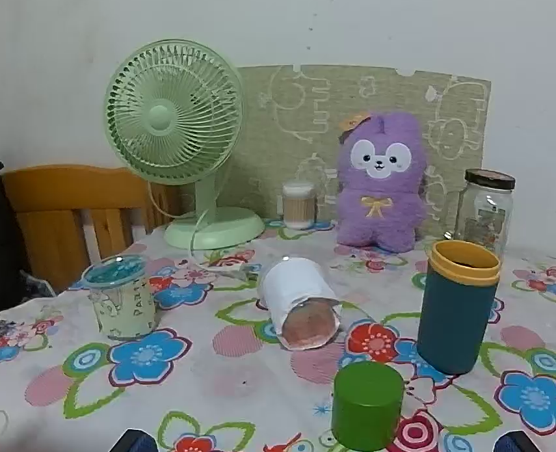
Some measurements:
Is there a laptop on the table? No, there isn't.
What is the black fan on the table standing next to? The fan is light green, not black; it's near a wooden chair.
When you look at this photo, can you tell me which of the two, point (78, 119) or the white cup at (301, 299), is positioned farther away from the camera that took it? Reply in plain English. Of point (78, 119) and the white cup at (301, 299), the one with the larger depth is point (78, 119).
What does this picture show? A table with a flowered cloth holds a fan, a plush toy, a dark teal cup with an orange rim, a green cylinder, a white cylindrical item on its side and a few clear containers.
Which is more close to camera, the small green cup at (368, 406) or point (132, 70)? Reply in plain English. Looking at the small green cup at (368, 406) and point (132, 70), what sits nearer the lens is the small green cup at (368, 406).
